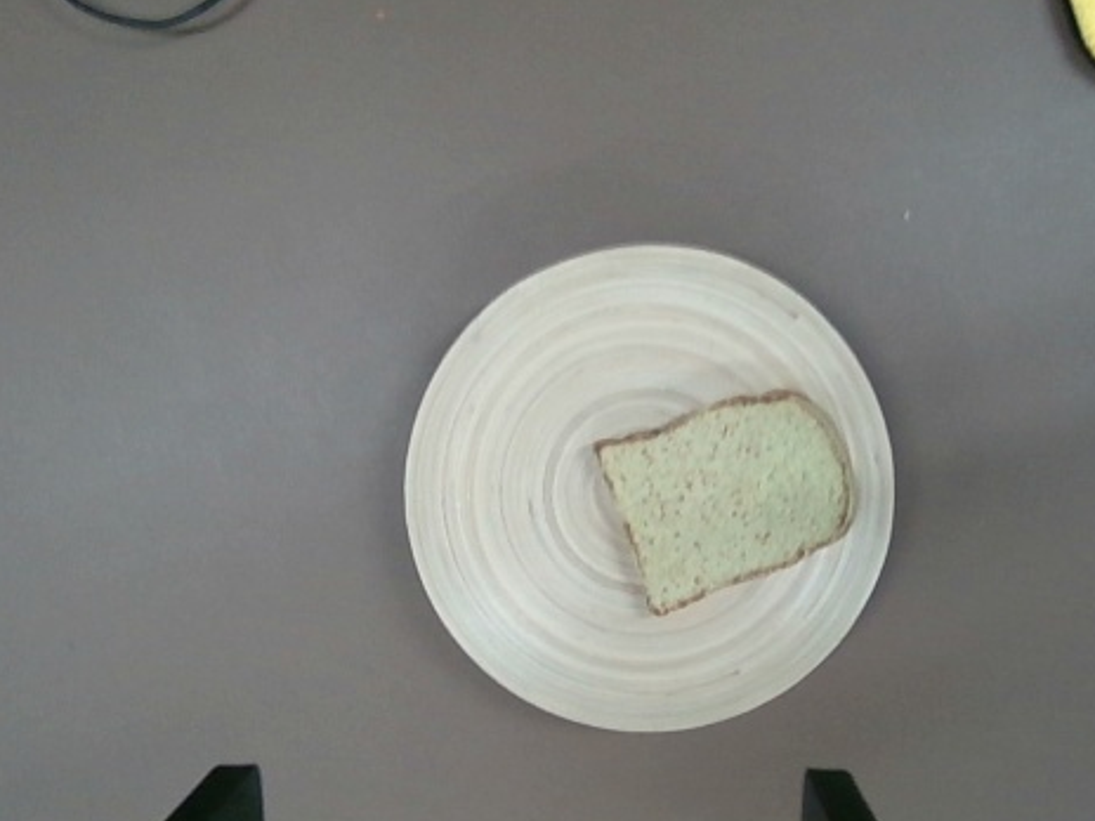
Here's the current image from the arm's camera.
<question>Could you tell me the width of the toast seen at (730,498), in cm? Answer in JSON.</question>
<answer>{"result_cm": 14.3}</answer>
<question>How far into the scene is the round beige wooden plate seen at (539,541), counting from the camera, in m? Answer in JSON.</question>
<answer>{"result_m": 0.598}</answer>
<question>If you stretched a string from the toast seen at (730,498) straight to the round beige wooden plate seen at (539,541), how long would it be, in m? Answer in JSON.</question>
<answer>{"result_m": 0.126}</answer>
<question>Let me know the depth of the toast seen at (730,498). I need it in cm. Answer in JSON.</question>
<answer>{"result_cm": 57.3}</answer>
